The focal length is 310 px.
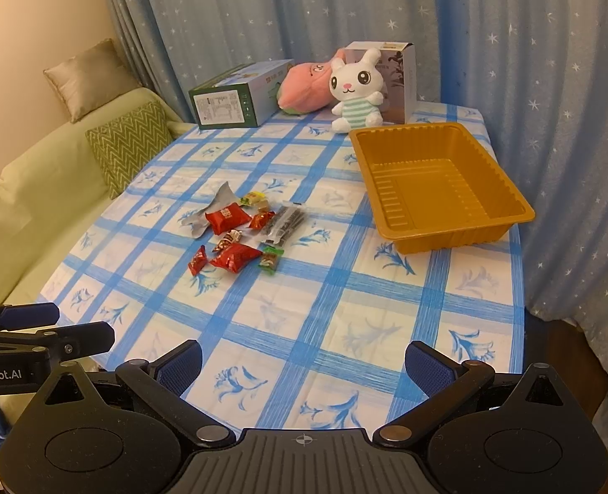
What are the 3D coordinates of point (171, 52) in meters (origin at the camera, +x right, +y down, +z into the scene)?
(-0.663, -0.996, 1.255)

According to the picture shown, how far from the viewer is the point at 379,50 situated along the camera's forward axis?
55.7 cm

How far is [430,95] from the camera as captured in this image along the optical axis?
0.765 m

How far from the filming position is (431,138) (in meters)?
0.515

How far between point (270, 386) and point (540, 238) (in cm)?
93.6

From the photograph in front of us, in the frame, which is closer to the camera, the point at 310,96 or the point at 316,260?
the point at 316,260

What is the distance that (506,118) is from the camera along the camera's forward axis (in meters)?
0.655

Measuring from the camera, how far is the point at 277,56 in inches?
38.08

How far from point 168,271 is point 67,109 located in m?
1.479

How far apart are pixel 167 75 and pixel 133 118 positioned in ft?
1.071

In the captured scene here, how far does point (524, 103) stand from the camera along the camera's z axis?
0.599 metres

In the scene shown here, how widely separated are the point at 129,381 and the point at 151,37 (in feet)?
5.774

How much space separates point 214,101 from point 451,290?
72.8cm

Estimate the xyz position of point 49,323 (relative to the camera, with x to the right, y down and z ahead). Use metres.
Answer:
(-0.212, 0.059, 0.191)

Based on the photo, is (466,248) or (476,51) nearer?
(466,248)

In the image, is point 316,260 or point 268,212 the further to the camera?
point 268,212

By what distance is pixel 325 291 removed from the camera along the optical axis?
37.9 cm

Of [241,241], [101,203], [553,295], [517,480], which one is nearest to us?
[517,480]

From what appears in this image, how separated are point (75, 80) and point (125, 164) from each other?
0.605 metres

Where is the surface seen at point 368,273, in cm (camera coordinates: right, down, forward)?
(8.1, 3.3, 38.8)

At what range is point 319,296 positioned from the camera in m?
0.375

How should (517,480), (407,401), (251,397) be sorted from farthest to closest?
(251,397), (407,401), (517,480)

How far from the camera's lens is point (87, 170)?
1.219m
